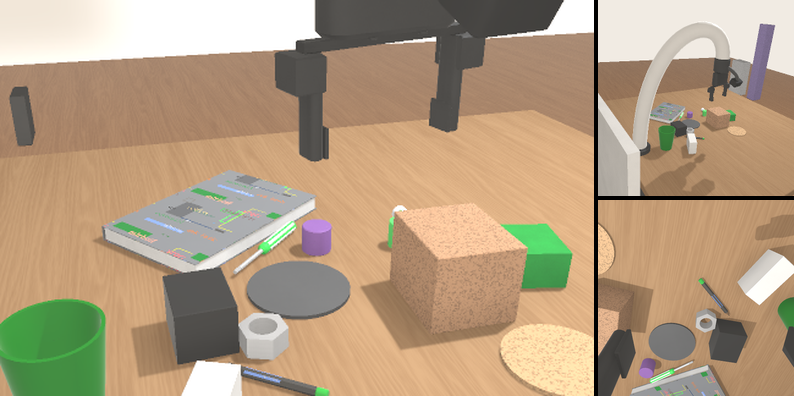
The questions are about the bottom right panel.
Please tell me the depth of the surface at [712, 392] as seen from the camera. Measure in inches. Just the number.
16.9

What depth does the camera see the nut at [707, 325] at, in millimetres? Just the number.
353

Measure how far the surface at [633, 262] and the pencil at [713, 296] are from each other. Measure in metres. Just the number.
0.158

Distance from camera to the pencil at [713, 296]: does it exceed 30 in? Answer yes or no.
No.

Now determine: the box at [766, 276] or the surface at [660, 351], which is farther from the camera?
surface at [660, 351]

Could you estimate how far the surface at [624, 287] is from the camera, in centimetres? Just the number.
32.2

